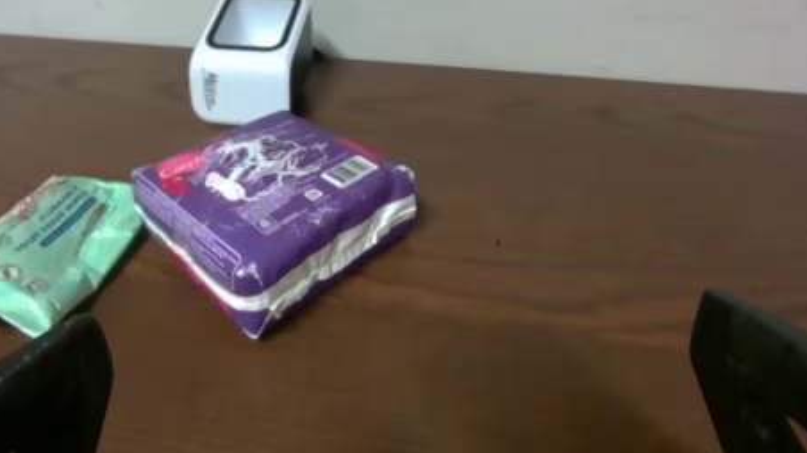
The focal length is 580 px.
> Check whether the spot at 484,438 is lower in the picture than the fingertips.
Yes.
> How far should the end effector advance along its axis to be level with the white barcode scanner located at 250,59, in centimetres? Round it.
Approximately 38 centimetres.
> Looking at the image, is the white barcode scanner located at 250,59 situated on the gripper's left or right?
Left.
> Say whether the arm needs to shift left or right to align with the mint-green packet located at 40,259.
Left.
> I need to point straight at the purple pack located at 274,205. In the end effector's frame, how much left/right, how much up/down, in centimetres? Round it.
6 centimetres to the left, then 9 centimetres down.
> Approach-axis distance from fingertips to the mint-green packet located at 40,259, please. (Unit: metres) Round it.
Approximately 0.19 metres.
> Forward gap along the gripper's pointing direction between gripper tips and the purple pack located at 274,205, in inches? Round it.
Approximately 8 inches.
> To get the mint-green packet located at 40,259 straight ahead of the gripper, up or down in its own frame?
Down.
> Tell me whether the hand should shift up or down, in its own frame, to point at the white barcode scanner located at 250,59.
Down.
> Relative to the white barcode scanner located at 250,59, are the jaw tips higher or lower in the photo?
Lower.
